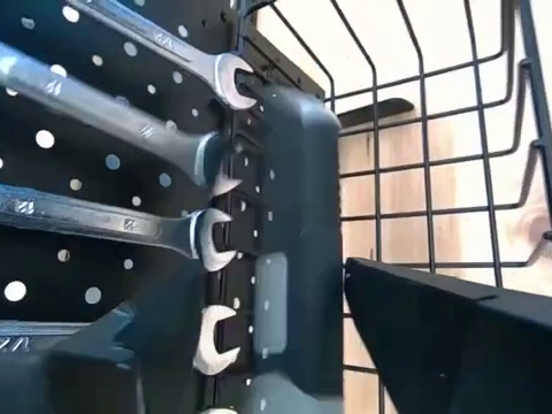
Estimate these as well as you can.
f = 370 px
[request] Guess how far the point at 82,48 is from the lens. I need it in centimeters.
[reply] 12.8
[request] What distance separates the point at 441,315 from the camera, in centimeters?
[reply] 7.4
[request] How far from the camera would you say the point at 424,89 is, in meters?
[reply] 0.266
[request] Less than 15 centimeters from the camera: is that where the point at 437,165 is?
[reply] No
